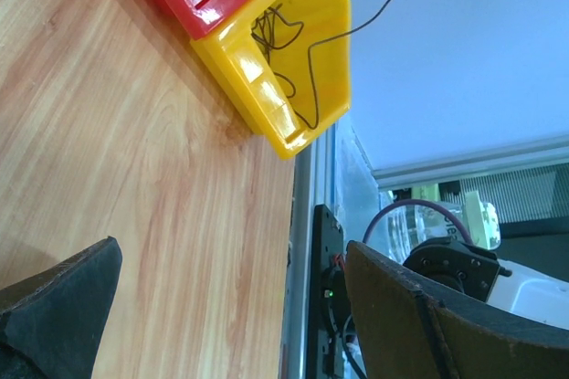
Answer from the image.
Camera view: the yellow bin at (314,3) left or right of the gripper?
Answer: Right.
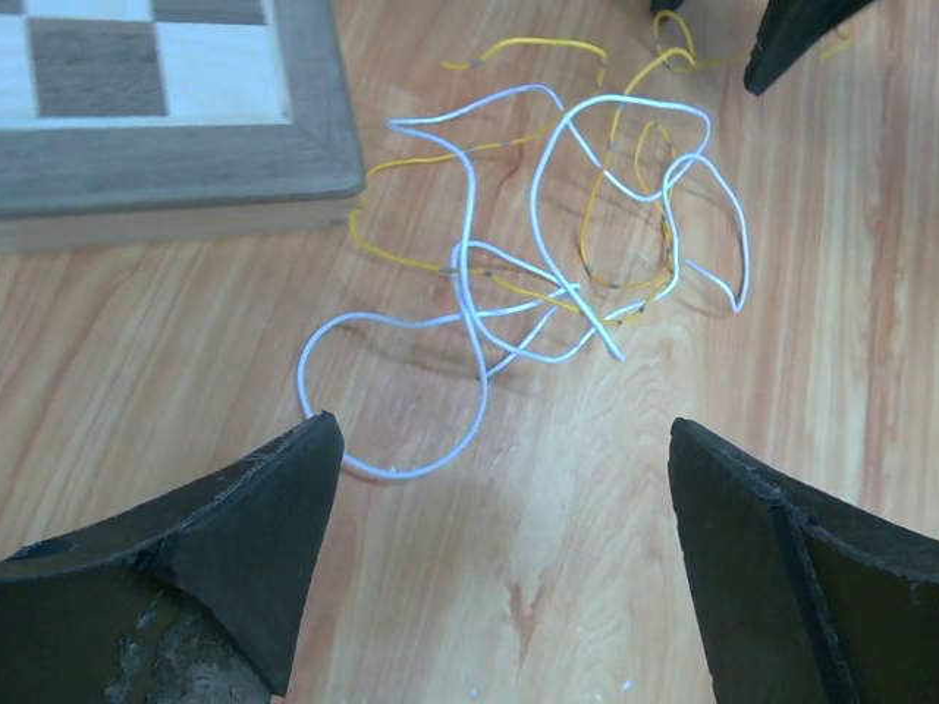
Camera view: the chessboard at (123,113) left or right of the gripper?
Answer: Left.
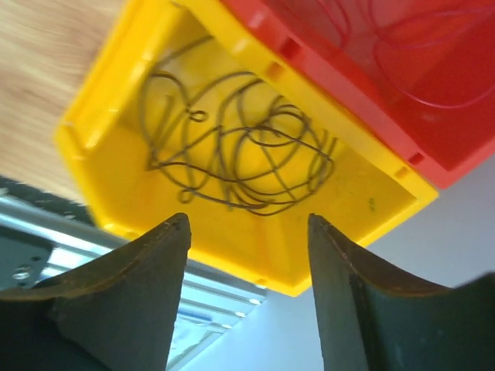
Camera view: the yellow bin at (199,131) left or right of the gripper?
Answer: Left.
